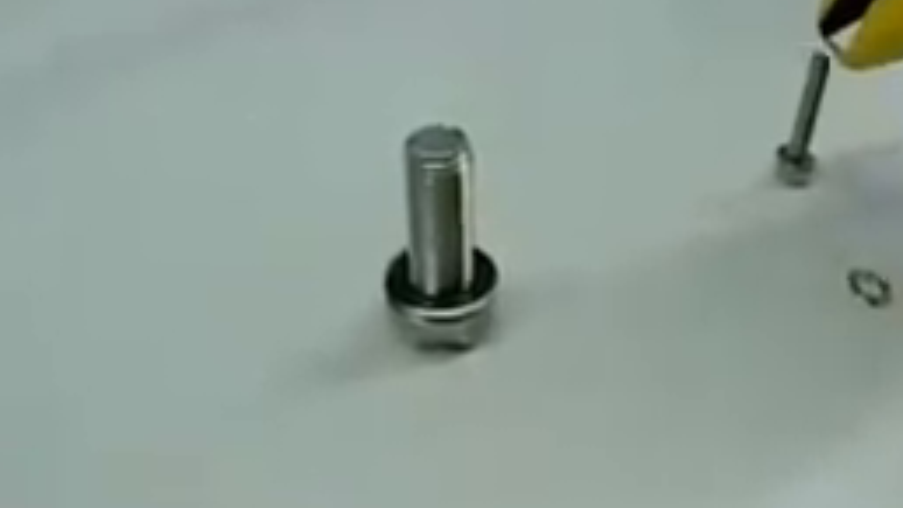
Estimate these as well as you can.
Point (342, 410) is 0 centimetres above the work surface.
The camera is 18 centimetres above the work surface.
